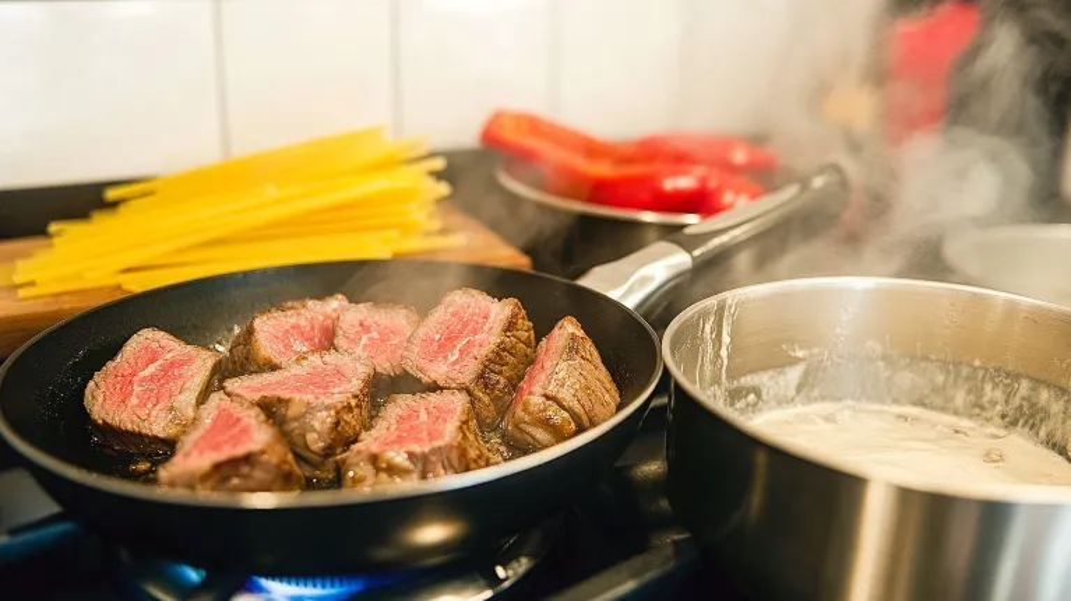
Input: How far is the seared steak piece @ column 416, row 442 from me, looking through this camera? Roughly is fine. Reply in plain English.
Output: From where the picture was taken, the seared steak piece @ column 416, row 442 is about 56 cm away.
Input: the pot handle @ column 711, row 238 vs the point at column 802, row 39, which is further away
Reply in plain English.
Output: Of the two, the pot handle @ column 711, row 238 and the point at column 802, row 39, the farther is the point at column 802, row 39.
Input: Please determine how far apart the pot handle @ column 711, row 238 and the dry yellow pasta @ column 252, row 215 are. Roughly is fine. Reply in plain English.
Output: The estimated distance from the dry yellow pasta @ column 252, row 215 to the pot handle @ column 711, row 238 is 24 cm.
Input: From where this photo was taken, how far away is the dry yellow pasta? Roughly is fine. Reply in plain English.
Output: The z-distance from the camera to the dry yellow pasta is 72 cm.
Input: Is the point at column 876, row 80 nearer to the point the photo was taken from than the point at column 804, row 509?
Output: no
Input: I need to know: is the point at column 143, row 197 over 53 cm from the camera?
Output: yes
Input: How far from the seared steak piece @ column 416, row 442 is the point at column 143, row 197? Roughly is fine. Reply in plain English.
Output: The actual distance between the point at column 143, row 197 and the seared steak piece @ column 416, row 442 is close to 30 cm.
